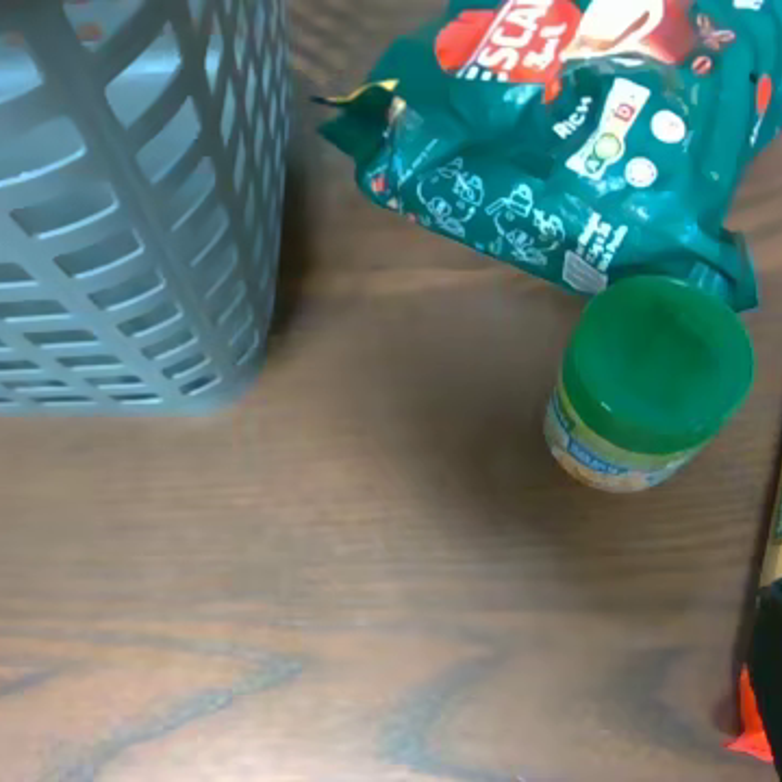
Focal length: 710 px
Question: Quick check: the green-lidded jar wider than 0.1 m?
Answer: Nope

Question: How long is the green-lidded jar please in m?
Answer: 0.093

Question: Which would the camera see as farther away: the green-lidded jar or the teal packet?
Answer: teal packet

